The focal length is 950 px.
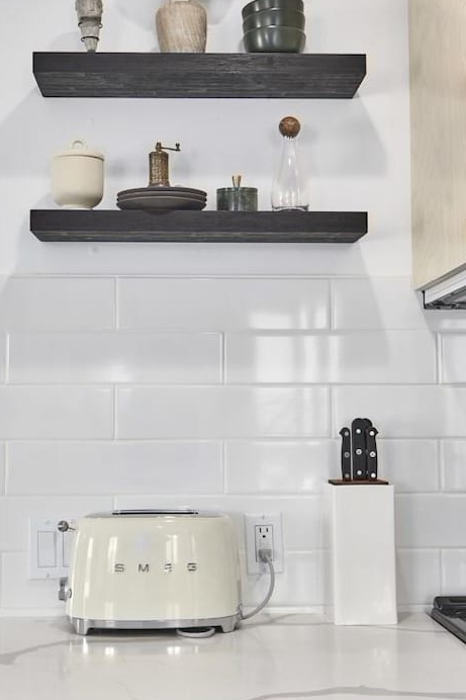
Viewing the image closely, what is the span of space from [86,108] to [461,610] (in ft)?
3.97

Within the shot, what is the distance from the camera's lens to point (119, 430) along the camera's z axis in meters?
1.84

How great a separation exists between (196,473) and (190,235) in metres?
0.46

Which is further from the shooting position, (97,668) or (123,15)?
(123,15)

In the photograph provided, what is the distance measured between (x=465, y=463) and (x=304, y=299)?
0.45 m

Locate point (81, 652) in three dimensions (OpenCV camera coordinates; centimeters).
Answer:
(-24, 49, 152)

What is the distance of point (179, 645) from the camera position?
1.56m

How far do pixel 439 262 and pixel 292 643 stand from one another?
71cm

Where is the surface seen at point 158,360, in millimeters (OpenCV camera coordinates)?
(-147, 21, 1858)

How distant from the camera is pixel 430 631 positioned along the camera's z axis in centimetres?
166

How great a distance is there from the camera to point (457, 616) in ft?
5.75

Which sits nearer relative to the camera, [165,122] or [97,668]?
[97,668]

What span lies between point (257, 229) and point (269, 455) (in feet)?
1.45

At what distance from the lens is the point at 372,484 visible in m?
1.73

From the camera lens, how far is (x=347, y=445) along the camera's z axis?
177cm

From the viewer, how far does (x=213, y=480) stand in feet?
6.05

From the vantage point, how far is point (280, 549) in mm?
1830

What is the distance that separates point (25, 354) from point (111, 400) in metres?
0.19

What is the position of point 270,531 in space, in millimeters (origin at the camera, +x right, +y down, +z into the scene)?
(72, 349, 1831)

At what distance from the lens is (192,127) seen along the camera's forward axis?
75.2 inches
